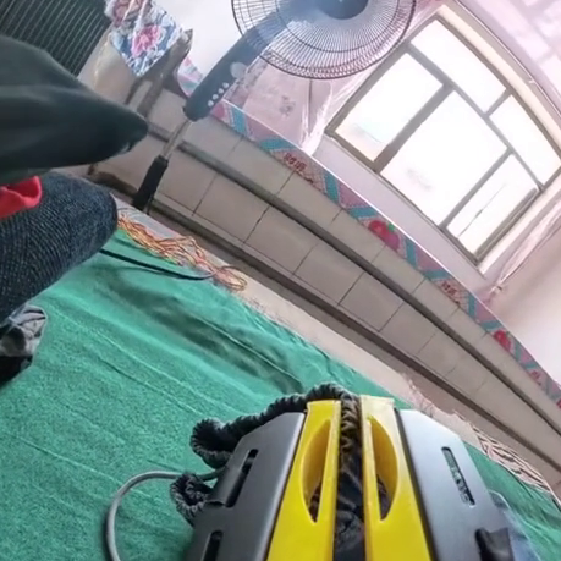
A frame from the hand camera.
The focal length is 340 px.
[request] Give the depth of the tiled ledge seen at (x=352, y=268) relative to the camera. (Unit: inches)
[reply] Roughly 54.1 in
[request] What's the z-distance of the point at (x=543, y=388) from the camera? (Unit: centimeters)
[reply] Roughly 152.4 cm
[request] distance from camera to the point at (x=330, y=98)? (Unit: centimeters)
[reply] Roughly 225.6 cm
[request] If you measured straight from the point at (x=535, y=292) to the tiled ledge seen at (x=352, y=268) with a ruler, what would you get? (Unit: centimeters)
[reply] Roughly 315.1 cm
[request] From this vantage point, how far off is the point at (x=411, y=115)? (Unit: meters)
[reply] Roughly 3.130 m
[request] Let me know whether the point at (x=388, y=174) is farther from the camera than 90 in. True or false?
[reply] True
